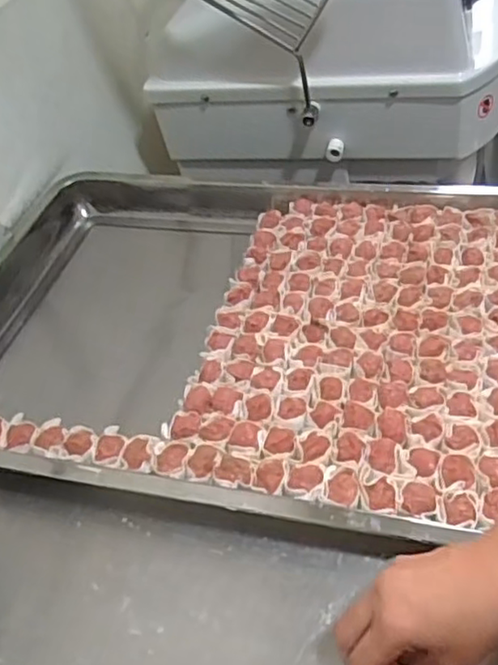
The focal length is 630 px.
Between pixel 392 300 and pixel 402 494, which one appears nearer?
pixel 402 494

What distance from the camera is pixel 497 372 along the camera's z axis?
0.53m

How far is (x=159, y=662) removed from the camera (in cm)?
49.0

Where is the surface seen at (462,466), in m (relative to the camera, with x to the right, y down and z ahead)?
(0.164, 0.101, 0.486)

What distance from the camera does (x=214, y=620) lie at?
19.60 inches

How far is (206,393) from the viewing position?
1.931ft

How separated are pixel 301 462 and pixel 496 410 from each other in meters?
0.16

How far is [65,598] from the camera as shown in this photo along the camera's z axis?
535 mm

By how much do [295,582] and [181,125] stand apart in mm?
665

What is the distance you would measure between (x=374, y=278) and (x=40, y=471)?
345 millimetres

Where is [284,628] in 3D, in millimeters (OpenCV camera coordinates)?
(28, 206, 482)

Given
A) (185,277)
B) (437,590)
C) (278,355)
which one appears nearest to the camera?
(437,590)

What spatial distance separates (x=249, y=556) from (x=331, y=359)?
0.572ft

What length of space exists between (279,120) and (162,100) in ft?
0.57

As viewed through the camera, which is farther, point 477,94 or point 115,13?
point 115,13

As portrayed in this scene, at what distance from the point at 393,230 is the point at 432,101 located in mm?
244

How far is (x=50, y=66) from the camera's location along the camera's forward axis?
83.6cm

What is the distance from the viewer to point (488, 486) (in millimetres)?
476

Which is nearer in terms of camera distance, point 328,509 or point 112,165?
point 328,509

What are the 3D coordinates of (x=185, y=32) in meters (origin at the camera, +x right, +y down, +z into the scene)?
(-0.086, -0.404, 0.822)

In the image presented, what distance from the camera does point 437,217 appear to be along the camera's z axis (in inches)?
26.09

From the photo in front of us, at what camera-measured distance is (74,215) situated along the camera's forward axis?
83.6 centimetres

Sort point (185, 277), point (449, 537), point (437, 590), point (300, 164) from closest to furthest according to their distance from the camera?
point (437, 590) → point (449, 537) → point (185, 277) → point (300, 164)
